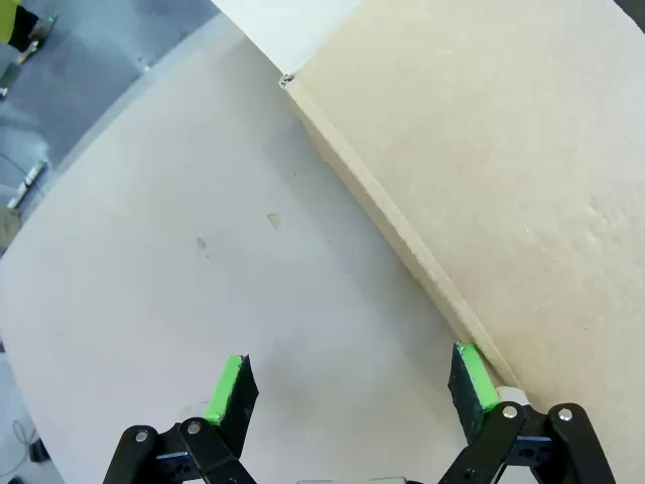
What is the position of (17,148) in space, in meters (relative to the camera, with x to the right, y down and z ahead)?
(-1.798, -0.582, 1.556)

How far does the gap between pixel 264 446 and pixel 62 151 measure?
1.836m

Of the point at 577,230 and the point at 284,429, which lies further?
the point at 284,429

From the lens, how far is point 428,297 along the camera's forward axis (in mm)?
232

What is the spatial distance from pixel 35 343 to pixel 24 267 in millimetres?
86

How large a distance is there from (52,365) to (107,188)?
0.632 ft

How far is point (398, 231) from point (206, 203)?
18.1 centimetres

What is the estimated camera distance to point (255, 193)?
0.869 ft

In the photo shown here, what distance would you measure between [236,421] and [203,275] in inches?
6.65

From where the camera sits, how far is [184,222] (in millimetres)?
274

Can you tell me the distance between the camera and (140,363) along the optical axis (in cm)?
26.7

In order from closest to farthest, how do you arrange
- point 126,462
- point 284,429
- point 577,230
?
point 126,462, point 577,230, point 284,429

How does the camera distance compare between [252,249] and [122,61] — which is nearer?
[252,249]

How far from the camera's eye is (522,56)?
0.101m

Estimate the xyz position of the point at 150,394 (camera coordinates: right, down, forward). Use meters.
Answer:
(-0.142, 0.121, 0.263)

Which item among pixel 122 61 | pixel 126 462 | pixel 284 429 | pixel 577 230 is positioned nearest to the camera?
pixel 126 462

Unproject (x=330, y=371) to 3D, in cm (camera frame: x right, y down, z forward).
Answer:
(0.5, 8.4, 23.8)

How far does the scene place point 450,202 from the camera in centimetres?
12.5

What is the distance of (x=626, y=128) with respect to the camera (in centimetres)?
8.6

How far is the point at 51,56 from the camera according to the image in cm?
162.7

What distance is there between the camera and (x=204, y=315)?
261 millimetres

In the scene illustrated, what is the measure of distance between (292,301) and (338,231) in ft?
0.189

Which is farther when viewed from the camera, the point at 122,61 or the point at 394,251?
the point at 122,61
